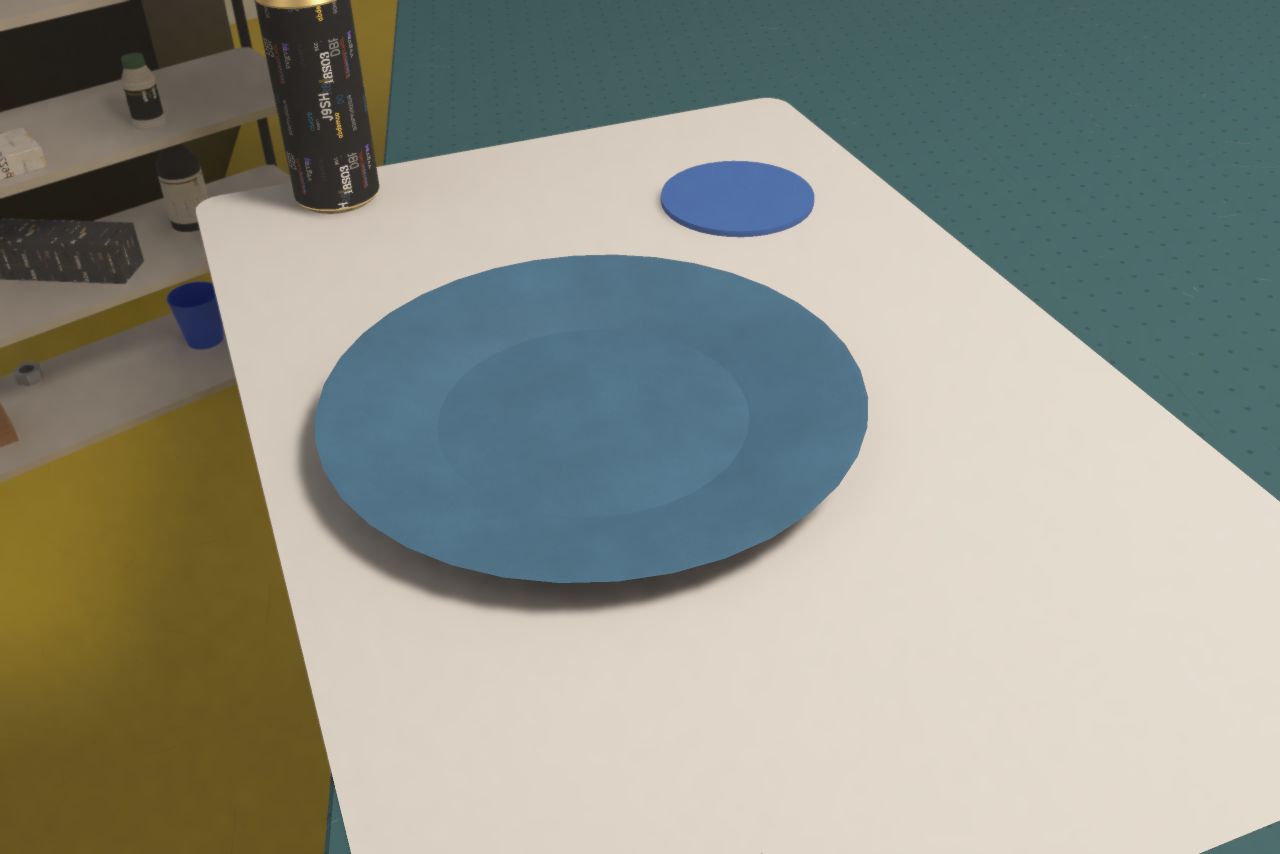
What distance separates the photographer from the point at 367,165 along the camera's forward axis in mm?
775

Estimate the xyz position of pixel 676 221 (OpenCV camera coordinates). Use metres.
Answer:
(0.022, -0.125, 0.765)

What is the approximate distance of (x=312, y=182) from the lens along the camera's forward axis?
76.6cm

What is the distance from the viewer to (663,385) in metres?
0.623

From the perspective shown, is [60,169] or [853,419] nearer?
[853,419]

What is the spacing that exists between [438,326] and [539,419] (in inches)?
3.54

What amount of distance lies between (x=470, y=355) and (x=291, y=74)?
21.7 cm

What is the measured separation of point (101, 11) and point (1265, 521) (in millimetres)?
2170

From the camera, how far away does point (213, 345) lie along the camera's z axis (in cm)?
216.0

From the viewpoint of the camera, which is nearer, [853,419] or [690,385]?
[853,419]

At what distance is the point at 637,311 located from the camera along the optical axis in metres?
0.670

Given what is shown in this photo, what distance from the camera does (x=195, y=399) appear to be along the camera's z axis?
205.8 centimetres

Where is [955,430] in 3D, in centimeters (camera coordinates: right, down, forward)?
(14.9, 0.2, 59.7)

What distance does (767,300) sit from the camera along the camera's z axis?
661 mm

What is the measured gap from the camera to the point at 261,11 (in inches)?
27.96

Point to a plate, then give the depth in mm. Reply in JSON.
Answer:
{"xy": [591, 418], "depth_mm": 603}

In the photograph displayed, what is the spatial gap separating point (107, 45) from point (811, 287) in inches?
75.89

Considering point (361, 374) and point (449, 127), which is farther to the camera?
point (449, 127)
